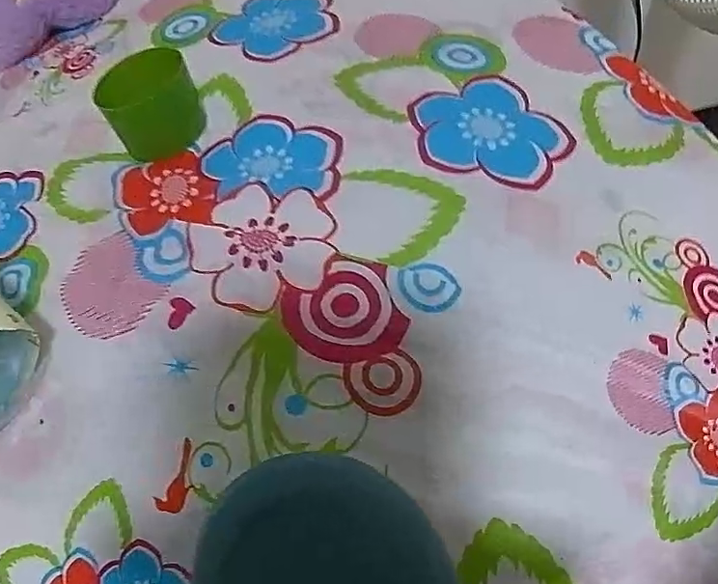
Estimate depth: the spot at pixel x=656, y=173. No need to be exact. 28cm
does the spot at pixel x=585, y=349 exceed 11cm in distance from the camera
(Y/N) Y
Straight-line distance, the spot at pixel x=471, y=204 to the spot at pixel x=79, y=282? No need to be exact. 20cm
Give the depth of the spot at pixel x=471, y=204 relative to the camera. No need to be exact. 28cm
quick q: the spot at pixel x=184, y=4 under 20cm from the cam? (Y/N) N
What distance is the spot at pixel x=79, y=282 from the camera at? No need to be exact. 28cm
